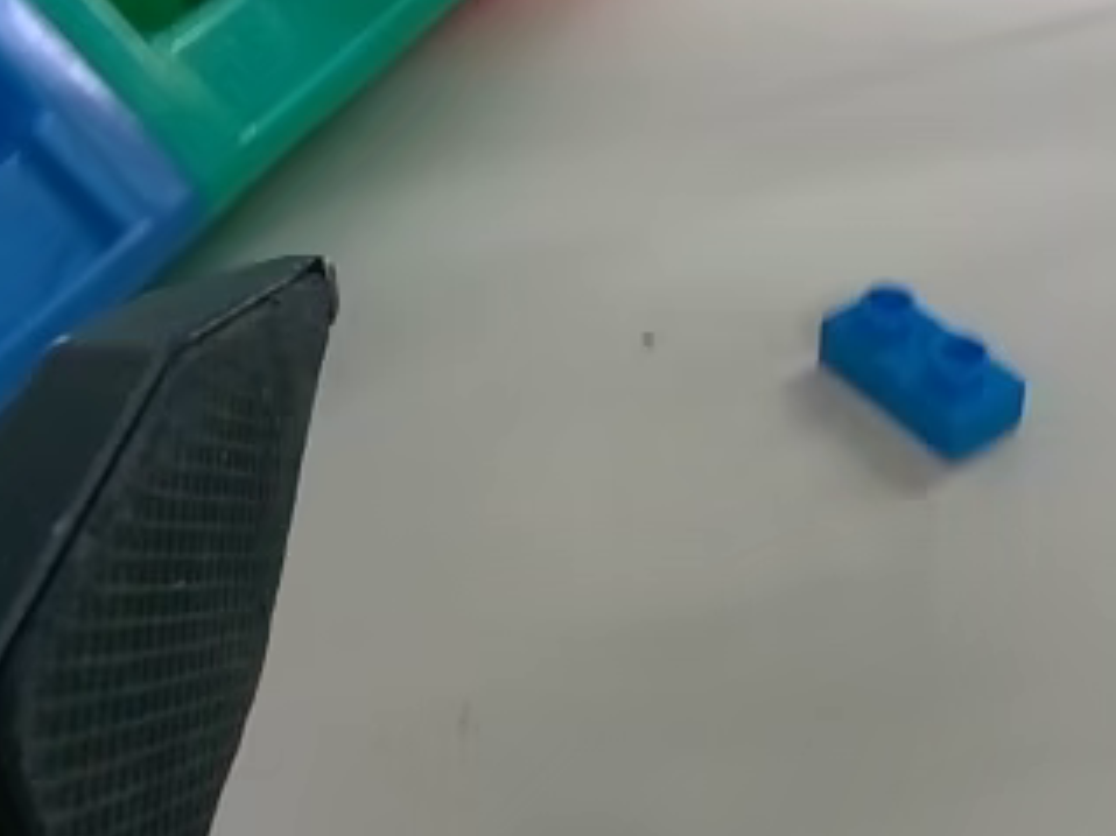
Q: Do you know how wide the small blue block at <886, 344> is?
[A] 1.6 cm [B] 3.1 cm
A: [A] 1.6 cm
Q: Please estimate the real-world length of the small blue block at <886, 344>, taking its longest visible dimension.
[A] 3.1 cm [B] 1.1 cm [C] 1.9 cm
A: [A] 3.1 cm
